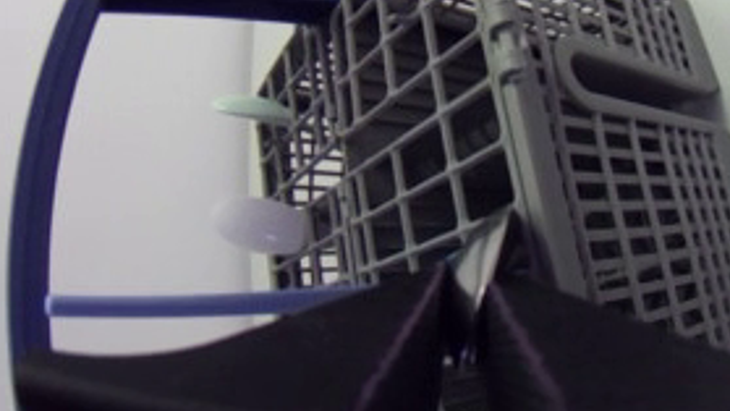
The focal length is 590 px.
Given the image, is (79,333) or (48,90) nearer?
(48,90)

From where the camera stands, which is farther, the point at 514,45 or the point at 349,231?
the point at 349,231

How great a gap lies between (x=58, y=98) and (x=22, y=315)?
5.2 centimetres

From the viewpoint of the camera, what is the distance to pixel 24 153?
125 mm

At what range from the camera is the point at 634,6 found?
0.553 feet

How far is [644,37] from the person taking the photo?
0.541 feet

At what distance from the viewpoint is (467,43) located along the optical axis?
132 mm

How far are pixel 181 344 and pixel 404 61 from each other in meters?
0.508

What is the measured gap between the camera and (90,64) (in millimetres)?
566

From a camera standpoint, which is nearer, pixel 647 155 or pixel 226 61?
pixel 647 155

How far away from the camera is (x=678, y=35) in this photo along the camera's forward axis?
0.588 feet

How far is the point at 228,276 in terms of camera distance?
0.624m

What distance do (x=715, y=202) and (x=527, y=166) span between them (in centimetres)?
8.3

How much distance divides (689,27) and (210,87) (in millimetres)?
538

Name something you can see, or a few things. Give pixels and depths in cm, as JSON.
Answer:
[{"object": "basket", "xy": [553, 87], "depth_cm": 13.1}]

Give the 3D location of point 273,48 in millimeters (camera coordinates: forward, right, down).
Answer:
(579, -95, -155)

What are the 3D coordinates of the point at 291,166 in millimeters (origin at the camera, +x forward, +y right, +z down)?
(218, -27, -14)

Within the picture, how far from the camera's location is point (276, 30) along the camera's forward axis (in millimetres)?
578
